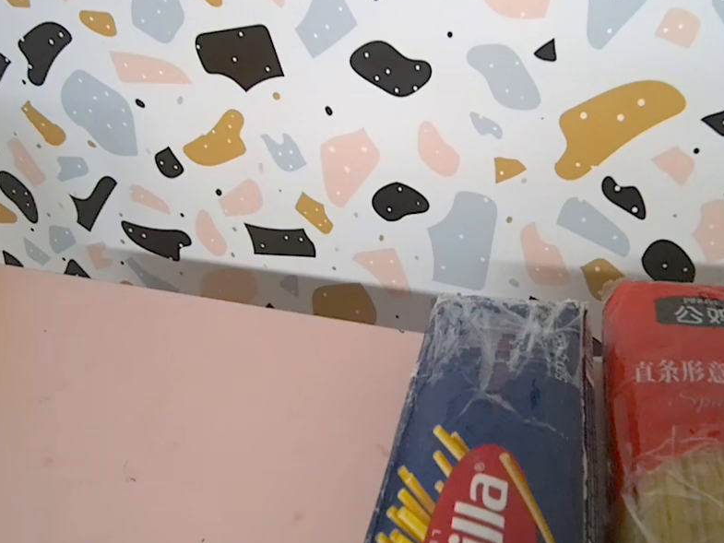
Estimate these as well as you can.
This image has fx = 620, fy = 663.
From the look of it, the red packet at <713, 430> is 197 mm from the camera.
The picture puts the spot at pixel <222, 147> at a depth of 442 mm.
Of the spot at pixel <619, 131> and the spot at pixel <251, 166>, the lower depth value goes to the spot at pixel <619, 131>.
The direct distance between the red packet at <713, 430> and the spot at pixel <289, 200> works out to 312 mm.
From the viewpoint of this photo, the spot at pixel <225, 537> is 237 mm away.
